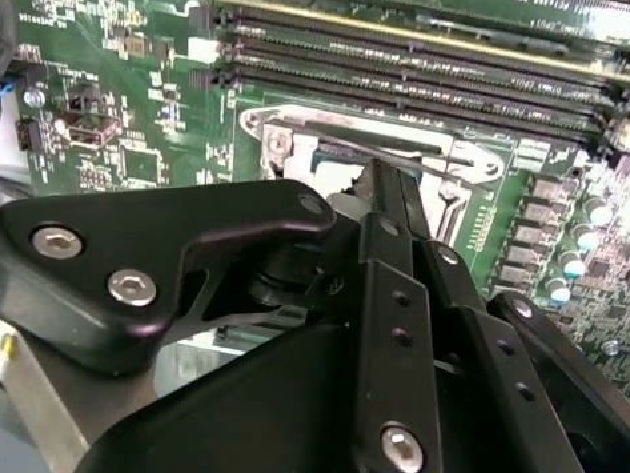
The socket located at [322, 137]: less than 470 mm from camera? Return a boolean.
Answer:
true
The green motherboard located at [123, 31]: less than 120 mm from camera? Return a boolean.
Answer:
false
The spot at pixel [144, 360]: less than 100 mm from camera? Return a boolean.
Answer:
true
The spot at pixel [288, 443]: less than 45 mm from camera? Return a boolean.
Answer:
false
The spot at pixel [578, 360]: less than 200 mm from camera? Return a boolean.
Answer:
true
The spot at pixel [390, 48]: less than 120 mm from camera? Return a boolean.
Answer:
false
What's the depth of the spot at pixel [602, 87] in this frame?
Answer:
Roughly 172 mm.
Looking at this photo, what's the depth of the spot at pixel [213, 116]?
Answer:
About 207 mm from the camera.
